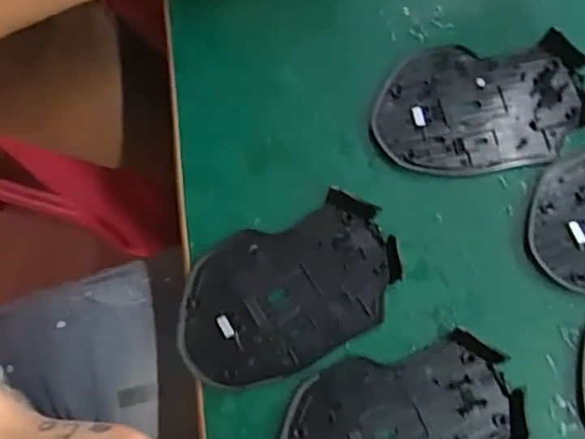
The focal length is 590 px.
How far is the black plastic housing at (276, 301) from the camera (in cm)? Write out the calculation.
Endpoints: (178, 349), (396, 240)
Physical span: about 12.1 cm
Span in the image = sqrt((396 - 178)^2 + (349 - 240)^2) = 244 px
Depth = focal length * physical span / span in the image = 590 * 12.1 / 244 = 29.3 cm
